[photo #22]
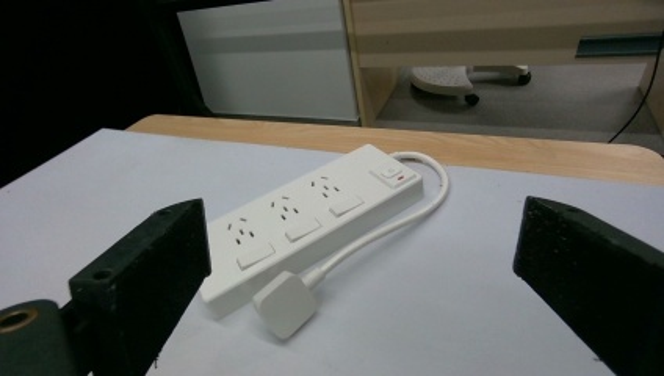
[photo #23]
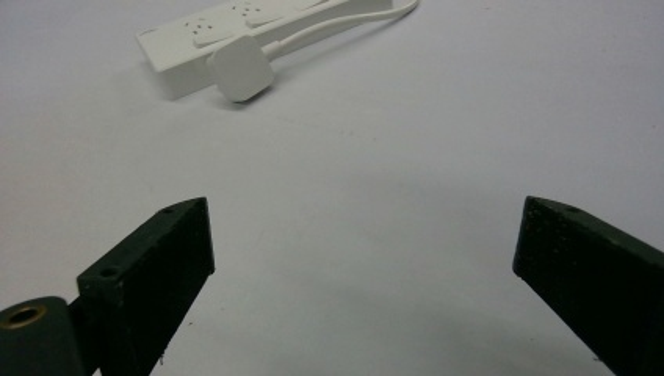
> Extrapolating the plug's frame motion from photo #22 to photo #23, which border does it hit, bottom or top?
top
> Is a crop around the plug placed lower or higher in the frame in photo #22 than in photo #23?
lower
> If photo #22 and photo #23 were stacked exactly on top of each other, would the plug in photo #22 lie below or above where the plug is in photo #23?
below
